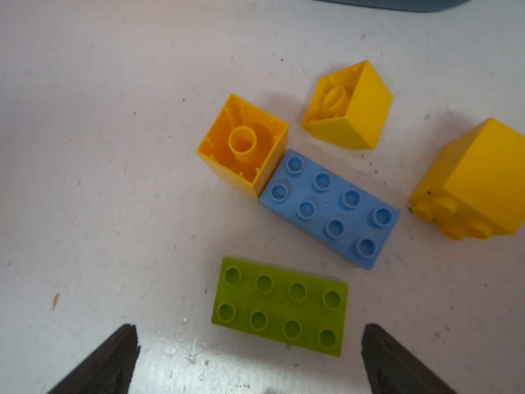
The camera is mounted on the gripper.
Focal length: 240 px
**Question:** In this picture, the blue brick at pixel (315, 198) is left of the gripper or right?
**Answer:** right

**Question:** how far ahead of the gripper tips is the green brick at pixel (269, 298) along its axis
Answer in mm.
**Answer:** around 25 millimeters

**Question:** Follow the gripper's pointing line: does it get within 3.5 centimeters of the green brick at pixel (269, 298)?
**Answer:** yes

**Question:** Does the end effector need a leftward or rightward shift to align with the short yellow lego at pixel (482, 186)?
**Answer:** right

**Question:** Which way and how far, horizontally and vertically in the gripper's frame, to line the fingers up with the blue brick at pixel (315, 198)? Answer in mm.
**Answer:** 37 millimeters right, 31 millimeters up

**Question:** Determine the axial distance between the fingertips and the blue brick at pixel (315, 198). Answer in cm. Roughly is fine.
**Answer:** around 5 centimeters

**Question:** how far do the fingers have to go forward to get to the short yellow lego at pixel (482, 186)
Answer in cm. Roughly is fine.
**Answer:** around 3 centimeters

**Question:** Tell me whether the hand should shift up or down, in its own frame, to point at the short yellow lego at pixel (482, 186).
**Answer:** up

